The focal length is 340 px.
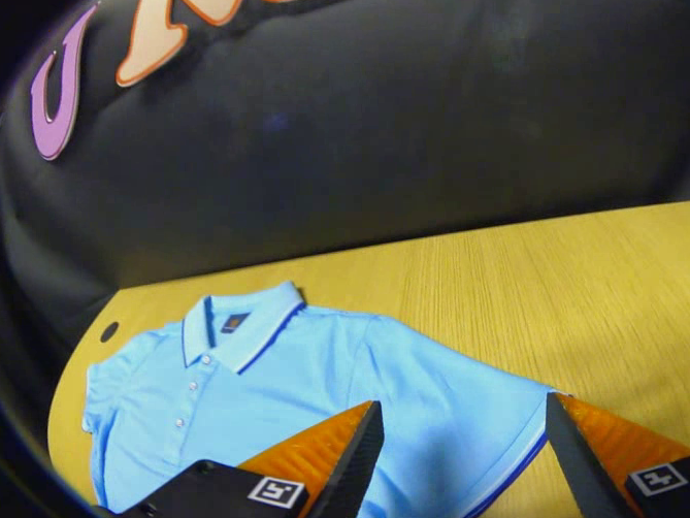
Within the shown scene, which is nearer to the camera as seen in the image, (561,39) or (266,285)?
(561,39)

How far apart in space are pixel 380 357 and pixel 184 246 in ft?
1.164

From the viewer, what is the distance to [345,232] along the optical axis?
385mm

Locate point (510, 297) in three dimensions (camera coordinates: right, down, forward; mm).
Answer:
(129, 36, 236)

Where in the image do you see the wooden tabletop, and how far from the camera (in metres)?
(627, 294), 0.183 metres

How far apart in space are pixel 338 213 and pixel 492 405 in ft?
0.894

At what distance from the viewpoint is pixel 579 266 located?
230 millimetres

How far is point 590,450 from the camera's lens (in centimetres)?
6.8

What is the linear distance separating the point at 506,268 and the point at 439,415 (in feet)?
0.528

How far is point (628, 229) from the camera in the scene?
240 millimetres

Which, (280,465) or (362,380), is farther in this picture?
(362,380)

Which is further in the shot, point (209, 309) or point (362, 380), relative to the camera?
point (209, 309)

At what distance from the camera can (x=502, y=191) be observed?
0.313 meters

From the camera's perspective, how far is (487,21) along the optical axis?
208 millimetres

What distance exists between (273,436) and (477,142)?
1.116 feet

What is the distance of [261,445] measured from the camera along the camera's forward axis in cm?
20.5

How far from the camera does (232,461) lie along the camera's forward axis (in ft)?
0.648

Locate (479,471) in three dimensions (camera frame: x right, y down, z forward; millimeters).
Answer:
(61, 135, 137)
